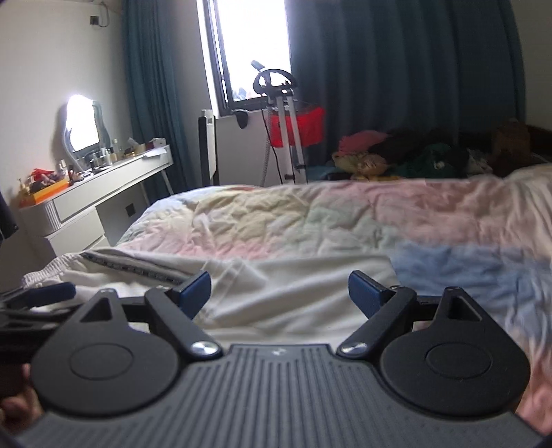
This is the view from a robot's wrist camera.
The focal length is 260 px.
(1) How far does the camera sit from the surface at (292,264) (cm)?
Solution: 42
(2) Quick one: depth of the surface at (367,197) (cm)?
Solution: 63
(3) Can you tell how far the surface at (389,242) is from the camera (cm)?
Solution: 47
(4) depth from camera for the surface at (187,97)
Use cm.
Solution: 182
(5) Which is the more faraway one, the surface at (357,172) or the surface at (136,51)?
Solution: surface at (136,51)
